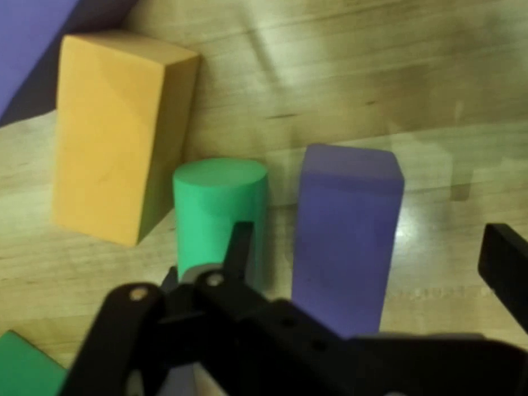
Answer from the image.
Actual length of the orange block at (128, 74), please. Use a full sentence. At its longest, the orange block at (128, 74) measures roughly 0.082 m.
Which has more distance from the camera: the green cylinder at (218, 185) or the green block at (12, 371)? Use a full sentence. Of the green block at (12, 371) and the green cylinder at (218, 185), the one with the larger depth is the green block.
